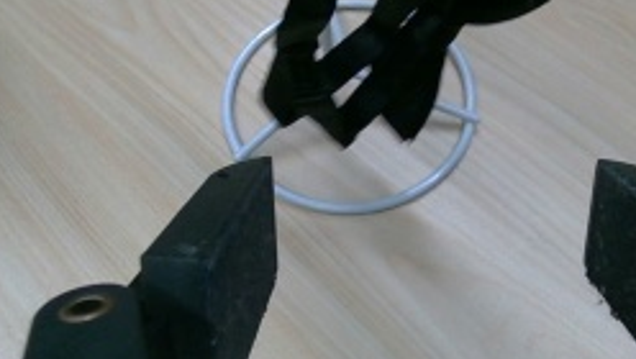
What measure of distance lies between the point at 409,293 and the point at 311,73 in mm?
114

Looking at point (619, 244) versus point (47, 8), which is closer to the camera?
point (619, 244)

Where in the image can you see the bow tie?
(406, 37)

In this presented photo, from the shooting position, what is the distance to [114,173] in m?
0.297

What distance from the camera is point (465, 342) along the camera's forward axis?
24.2 centimetres

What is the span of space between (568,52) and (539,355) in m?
0.171

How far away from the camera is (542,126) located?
28.4 cm

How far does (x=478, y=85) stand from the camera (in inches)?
11.79

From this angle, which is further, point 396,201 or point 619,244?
point 396,201

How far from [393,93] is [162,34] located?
18.5cm

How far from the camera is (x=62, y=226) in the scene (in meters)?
0.286

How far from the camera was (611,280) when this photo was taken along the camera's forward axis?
88mm

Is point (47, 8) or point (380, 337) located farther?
point (47, 8)

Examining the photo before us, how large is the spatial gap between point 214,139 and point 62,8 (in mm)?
140

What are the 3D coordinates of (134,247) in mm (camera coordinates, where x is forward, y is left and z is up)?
(277, 86, -32)

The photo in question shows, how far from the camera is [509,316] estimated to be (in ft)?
0.802

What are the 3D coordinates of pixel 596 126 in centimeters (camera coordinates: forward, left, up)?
(28.1, -14.8, 2.8)

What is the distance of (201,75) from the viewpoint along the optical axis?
1.050 feet
